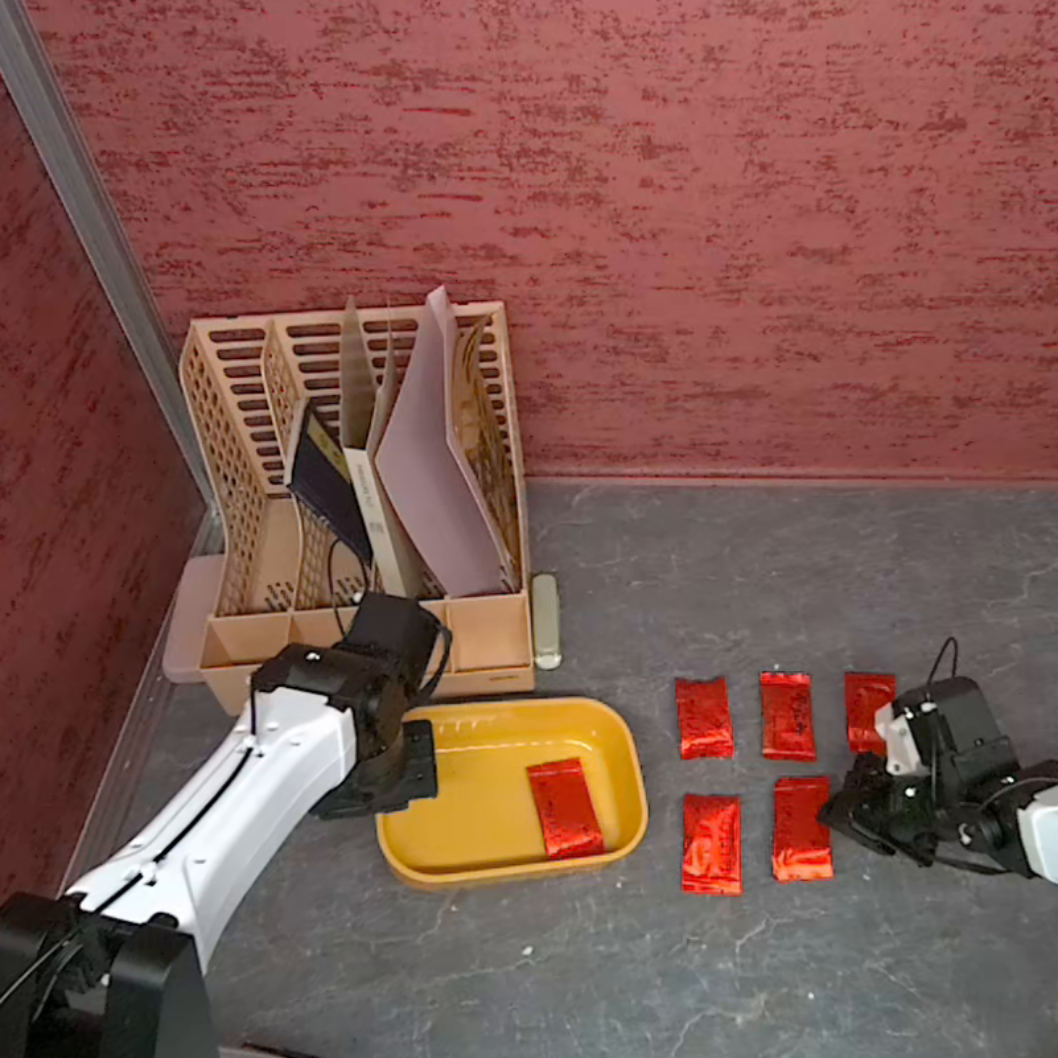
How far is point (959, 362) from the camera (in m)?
1.13
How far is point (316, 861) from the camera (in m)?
0.92
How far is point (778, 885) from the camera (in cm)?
90.3
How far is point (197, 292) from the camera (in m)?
1.05
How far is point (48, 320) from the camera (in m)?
0.92
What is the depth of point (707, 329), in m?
1.09
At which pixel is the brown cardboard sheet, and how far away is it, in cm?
(355, 363), 101.3 cm
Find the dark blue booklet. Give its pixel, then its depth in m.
(317, 480), 0.999 m
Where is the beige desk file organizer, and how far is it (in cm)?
(354, 460), 84.1 cm
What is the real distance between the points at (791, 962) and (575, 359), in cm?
68.8
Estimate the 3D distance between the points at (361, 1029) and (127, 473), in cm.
64.3
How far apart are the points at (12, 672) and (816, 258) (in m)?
0.88
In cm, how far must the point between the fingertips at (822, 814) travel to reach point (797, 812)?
2.5
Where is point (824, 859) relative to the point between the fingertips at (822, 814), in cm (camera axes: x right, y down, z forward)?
-0.2, 3.6, -2.5
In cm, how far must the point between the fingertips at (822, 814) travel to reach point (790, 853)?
5.0
